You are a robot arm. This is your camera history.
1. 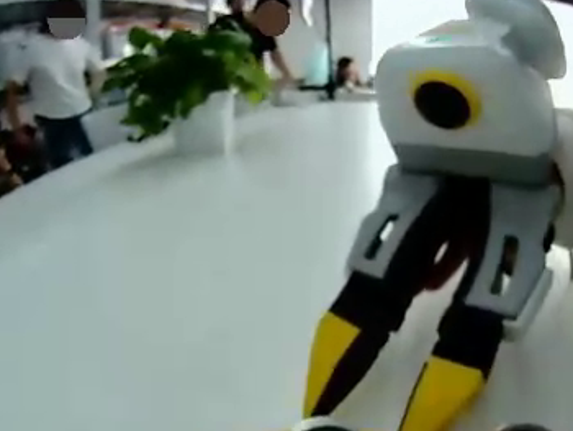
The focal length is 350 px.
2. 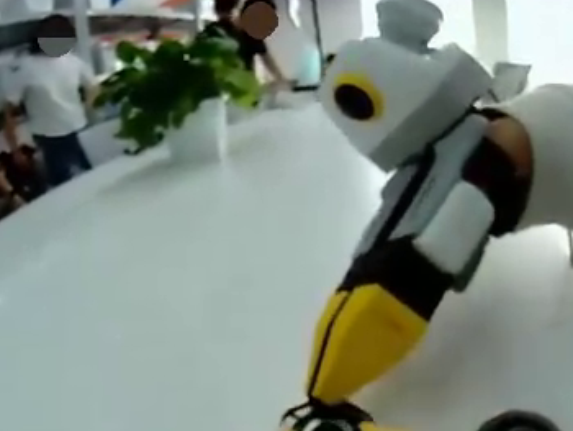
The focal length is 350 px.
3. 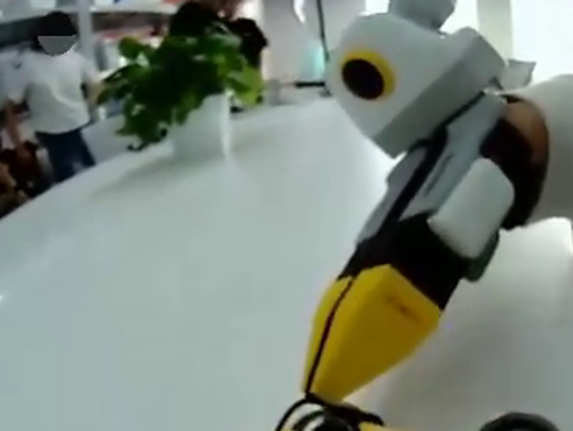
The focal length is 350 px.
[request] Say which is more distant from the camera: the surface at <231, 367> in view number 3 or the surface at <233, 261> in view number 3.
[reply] It would be the surface at <233, 261> in view number 3.
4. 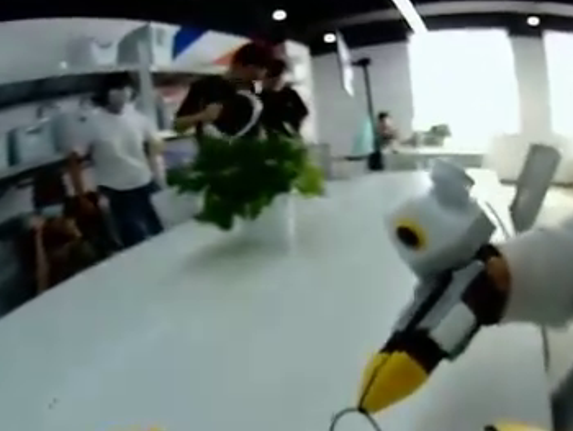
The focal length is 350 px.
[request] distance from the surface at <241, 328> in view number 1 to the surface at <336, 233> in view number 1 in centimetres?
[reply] Close to 14.2 cm.
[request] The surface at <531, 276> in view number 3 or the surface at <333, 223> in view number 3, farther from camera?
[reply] The surface at <333, 223> in view number 3 lies farther out.
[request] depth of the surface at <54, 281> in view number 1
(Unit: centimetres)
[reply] Somewhere near 28.1 cm.
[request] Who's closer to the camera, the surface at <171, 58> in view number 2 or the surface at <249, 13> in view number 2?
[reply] The surface at <171, 58> in view number 2 is nearer the lens.
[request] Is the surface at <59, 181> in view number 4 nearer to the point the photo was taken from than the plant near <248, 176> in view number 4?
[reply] no
